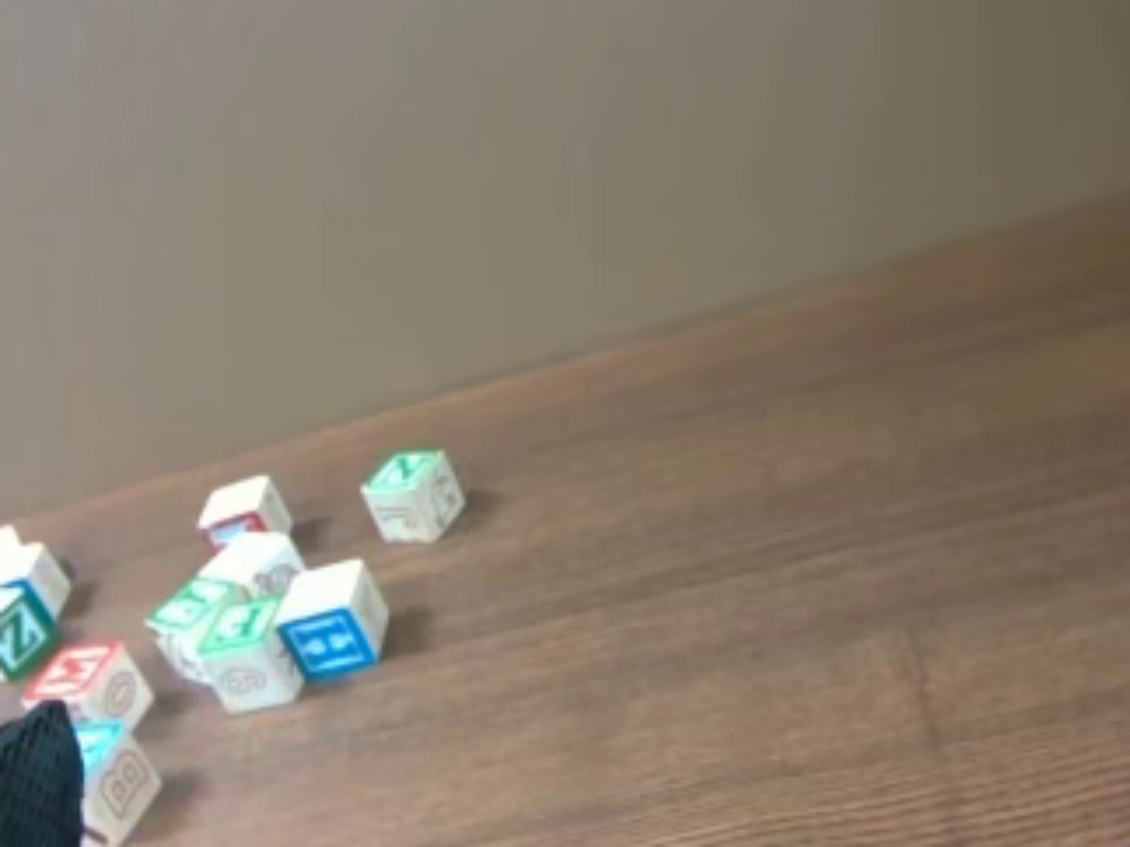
Estimate the blue-faced cube's real width, not how big it looks in the image. Something like 41 mm.
